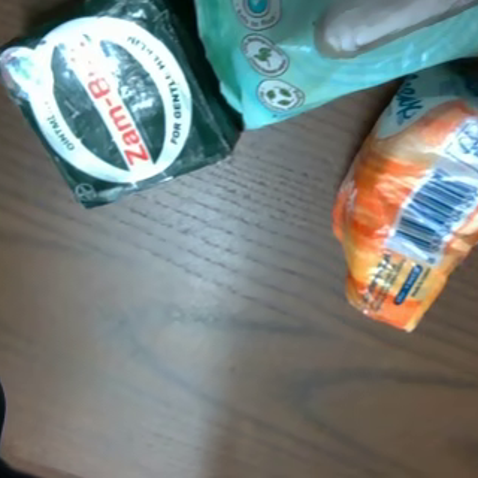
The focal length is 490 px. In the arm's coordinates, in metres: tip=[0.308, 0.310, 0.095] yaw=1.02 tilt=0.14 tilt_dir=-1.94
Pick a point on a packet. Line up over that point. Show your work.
Packet: pixel (457, 156)
Going straight down, the gripper lands at: (273, 179)
Gap right in the image ≈ 0.049 m
Gap up in the image ≈ 0.031 m
Image right, in the arm's axes = (cos(yaw), sin(yaw)) = (cos(1.02), sin(1.02)) = (0.523, 0.852)
Image up, in the arm's axes = (-sin(yaw), cos(yaw)) = (-0.852, 0.523)
Move = gap right × image right + gap up × image up = 0.049 × (0.523, 0.852) + 0.031 × (-0.852, 0.523) = (-0.001, 0.058) m
Target = tip + move = (0.308, 0.310) + (-0.001, 0.058) = (0.307, 0.368) m
Distance to move = √((-0.001)² + 0.058²) = 0.058 m
Lined up before moving (within 0.02 m)? 0.058 ≥ 0.02, so no
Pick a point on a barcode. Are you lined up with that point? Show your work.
Barcode: pixel (441, 203)
Going straight down, the gripper lands at: (273, 179)
Gap right in the image ≈ 0.048 m
Gap up in the image ≈ 0.018 m (as if seen from straight overhead; perspective puts the point's pixel below the landing spot)
Image right, in the arm's axes = (cos(yaw), sin(yaw)) = (cos(1.02), sin(1.02)) = (0.523, 0.852)
Image up, in the arm's axes = (-sin(yaw), cos(yaw)) = (-0.852, 0.523)
Move = gap right × image right + gap up × image up = 0.048 × (0.523, 0.852) + 0.018 × (-0.852, 0.523) = (0.010, 0.050) m
Target = tip + move = (0.308, 0.310) + (0.010, 0.050) = (0.318, 0.360) m
Distance to move = √(0.010² + 0.050²) = 0.051 m
Lined up (within 0.02 m)? 0.051 ≥ 0.02, so no
